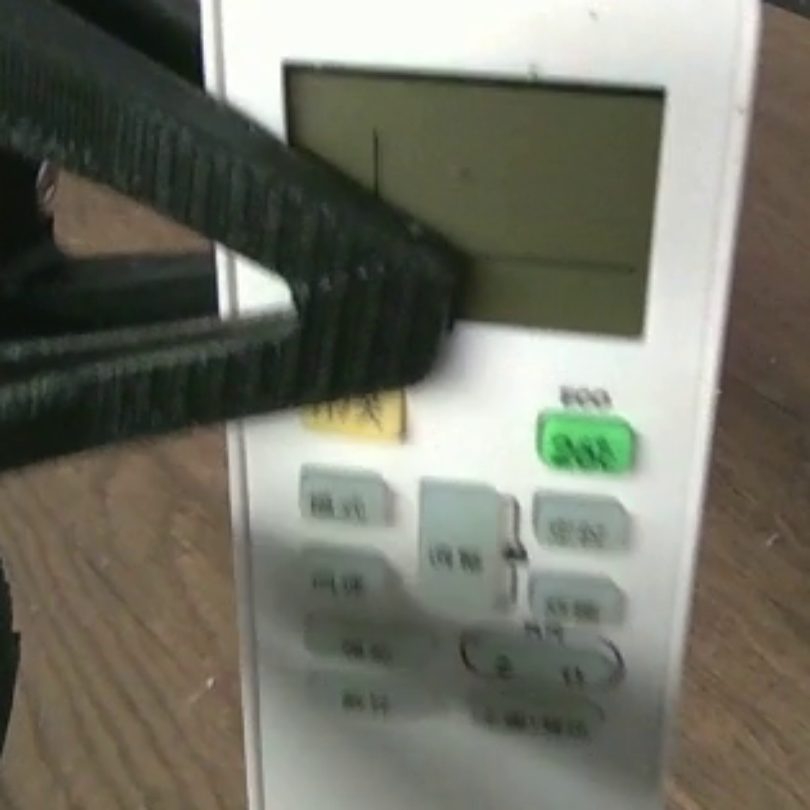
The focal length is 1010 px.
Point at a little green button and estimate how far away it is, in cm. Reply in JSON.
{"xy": [574, 441], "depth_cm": 11.1}
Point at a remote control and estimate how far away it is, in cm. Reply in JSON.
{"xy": [464, 554], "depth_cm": 11.7}
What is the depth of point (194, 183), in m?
0.096
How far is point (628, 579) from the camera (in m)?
0.116
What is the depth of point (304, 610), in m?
0.122
